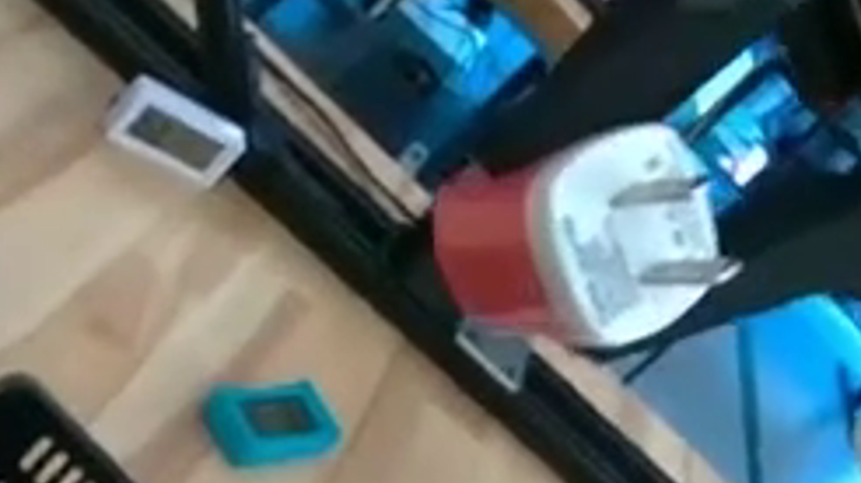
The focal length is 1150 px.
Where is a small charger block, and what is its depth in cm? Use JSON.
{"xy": [166, 127], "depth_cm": 58.8}
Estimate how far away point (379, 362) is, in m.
0.643
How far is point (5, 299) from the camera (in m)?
0.455
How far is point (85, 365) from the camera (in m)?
0.467
